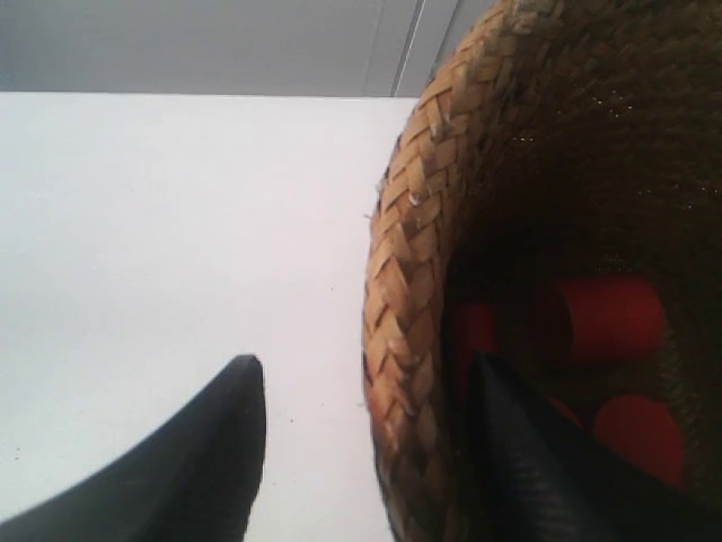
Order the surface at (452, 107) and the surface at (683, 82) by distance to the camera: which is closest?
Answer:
The surface at (452, 107)
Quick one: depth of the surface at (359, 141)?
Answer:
400 mm
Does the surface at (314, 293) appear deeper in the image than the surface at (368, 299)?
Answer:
Yes
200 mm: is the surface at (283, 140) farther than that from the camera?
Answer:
Yes
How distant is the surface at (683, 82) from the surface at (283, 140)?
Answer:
256 mm
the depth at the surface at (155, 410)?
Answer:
312 mm
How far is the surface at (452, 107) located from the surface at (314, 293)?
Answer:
242 mm
